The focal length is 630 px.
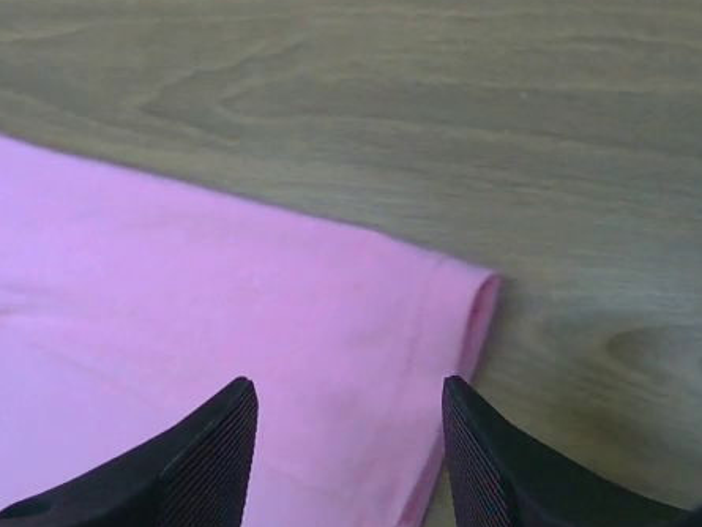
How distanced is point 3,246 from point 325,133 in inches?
6.40

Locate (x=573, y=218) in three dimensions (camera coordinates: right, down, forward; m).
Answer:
(0.071, -0.014, 0.199)

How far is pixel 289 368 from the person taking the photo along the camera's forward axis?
0.740 feet

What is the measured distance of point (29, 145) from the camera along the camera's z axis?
0.957 feet

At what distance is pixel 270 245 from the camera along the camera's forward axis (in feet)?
0.774

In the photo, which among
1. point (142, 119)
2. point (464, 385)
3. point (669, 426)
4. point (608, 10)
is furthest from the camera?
point (142, 119)

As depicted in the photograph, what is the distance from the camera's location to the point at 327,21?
24.5 centimetres

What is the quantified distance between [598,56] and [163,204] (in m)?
0.171

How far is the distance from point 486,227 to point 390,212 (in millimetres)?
35

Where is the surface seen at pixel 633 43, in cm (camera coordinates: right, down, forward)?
(9.0, -7.0, 20.1)

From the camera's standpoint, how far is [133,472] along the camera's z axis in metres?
0.089

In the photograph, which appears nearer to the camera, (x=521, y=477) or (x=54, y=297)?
(x=521, y=477)

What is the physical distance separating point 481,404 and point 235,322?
13.5cm

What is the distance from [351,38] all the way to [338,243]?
0.258ft

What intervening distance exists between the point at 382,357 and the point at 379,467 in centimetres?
3.7

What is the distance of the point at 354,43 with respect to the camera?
0.784ft

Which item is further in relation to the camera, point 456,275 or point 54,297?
point 54,297

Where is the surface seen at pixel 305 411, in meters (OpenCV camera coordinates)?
(-0.016, 0.053, 0.220)

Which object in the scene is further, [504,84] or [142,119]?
[142,119]

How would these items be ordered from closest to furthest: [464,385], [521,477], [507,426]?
[521,477] < [507,426] < [464,385]

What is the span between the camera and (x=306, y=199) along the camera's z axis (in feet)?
0.772

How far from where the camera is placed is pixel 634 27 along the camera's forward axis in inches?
7.93

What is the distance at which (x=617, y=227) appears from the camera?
193mm
